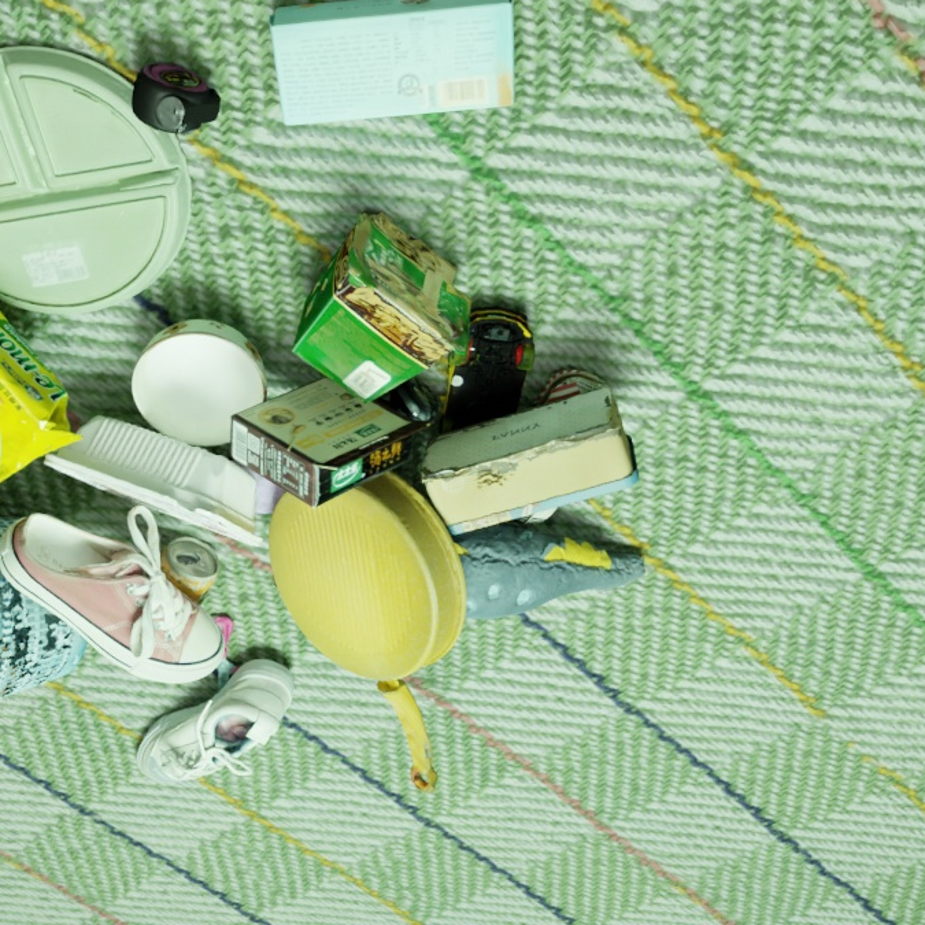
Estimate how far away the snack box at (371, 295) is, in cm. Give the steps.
Opposite edges: (327, 265), (464, 360)
Real size: about 13.3 cm
Apparent size = sqrt((464 - 327)^2 + (360 - 265)^2) = 167 px
Focal length: about 1260 px
Distance from the camera = focal length * real size / apparent size = 1260 * 13.3 / 167 = 100.3 cm
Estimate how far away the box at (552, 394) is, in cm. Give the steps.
Opposite edges: (560, 368), (547, 518)
Real size: about 13.3 cm
Apparent size = sqrt((560 - 547)^2 + (518 - 368)^2) = 151 px
Distance from the camera = focal length * real size / apparent size = 1260 * 13.3 / 151 = 111.0 cm
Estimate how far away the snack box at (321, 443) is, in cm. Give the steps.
Opposite edges: (242, 465), (417, 387)
Real size: about 15.6 cm
Apparent size = sqrt((417 - 242)^2 + (465 - 387)^2) = 192 px
Distance from the camera = focal length * real size / apparent size = 1260 * 15.6 / 192 = 102.4 cm
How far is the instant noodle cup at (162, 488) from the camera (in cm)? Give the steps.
Opposite edges: (44, 457), (266, 541)
Real size: about 20.6 cm
Apparent size = sqrt((266 - 44)^2 + (541 - 457)^2) = 237 px
Distance from the camera = focal length * real size / apparent size = 1260 * 20.6 / 237 = 109.5 cm
